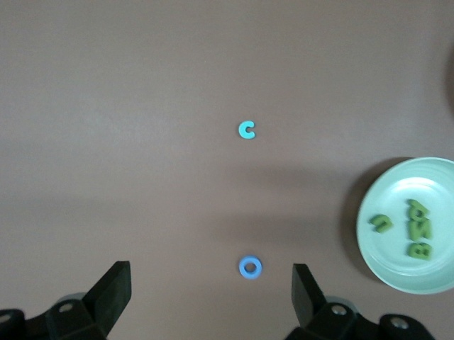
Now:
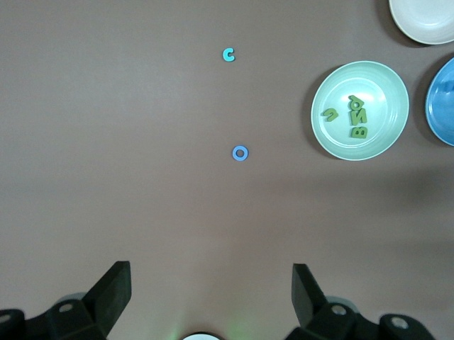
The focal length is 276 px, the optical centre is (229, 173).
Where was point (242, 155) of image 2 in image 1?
[253, 270]
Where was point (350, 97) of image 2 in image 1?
[409, 202]
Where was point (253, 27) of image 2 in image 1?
[284, 98]
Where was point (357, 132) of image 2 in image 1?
[417, 251]
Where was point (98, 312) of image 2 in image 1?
on the gripper
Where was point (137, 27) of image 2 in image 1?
[123, 80]
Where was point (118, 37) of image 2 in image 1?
[94, 91]
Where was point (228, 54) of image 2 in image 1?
[247, 129]
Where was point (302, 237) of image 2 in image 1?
out of view
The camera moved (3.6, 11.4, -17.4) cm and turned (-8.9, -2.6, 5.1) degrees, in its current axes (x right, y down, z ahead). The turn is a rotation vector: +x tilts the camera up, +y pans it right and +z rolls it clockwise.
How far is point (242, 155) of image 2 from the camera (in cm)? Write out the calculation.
Match in image 1: (253, 270)
Lens distortion: small
With the camera's turn undone = (253, 270) rotated by (8.9, 2.6, -5.1) degrees = (271, 221)
Shift in y = 221 - 155 = 66 px
Pixels from centre = 221 - 173 = 48 px
Depth = (focal length × move down - pixels from centre × move ahead) / shift = (276 × 11.4 - 48 × (-17.4)) / 66 = (3146.4 - (-835.2)) / 66 = 3981.6 / 66 = 60.3 cm
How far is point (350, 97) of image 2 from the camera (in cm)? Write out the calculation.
Match in image 1: (409, 202)
Lens distortion: small
With the camera's turn undone = (409, 202) rotated by (8.9, 2.6, -5.1) degrees = (427, 142)
Shift in x = 427 - 350 = 77 px
Pixels from centre = 427 - 229 = 198 px
Depth = (focal length × move right - pixels from centre × move ahead) / shift = (276 × 3.6 - 198 × (-17.4)) / 77 = (993.6 - (-3445.2)) / 77 = 4438.8 / 77 = 57.6 cm
